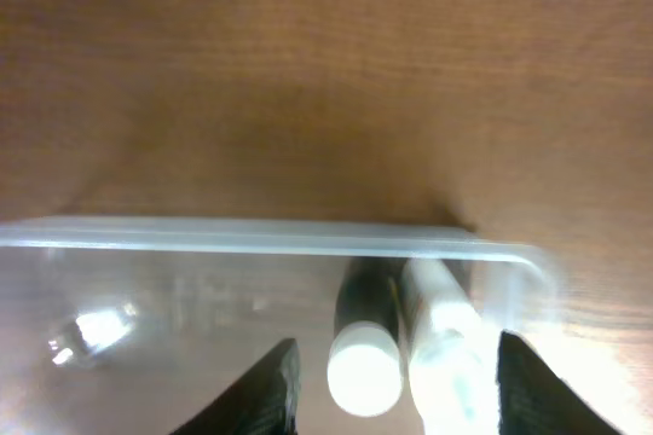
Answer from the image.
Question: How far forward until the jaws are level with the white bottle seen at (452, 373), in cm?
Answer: about 4.3 cm

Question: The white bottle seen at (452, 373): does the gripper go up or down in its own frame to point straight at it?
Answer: down

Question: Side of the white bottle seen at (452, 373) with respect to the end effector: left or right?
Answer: right

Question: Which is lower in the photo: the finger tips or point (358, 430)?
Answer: point (358, 430)

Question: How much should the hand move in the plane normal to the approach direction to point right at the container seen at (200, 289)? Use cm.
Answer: left 12.8 cm, down 8.7 cm

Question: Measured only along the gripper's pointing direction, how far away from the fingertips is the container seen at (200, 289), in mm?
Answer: about 152 mm

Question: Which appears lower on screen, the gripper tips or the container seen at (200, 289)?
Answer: the gripper tips

